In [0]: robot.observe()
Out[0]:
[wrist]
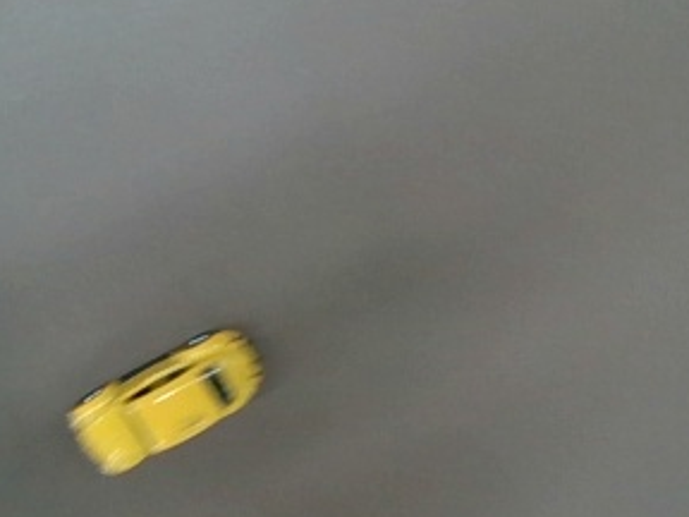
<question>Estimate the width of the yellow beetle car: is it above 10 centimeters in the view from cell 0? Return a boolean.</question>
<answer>false</answer>
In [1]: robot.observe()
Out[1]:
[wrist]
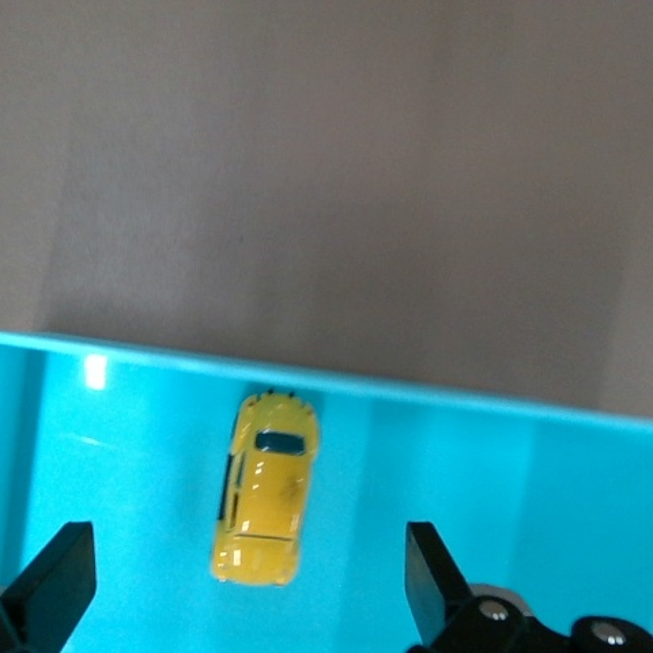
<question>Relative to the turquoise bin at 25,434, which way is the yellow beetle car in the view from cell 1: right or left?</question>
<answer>right</answer>
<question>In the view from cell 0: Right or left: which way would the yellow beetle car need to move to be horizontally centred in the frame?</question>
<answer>right</answer>
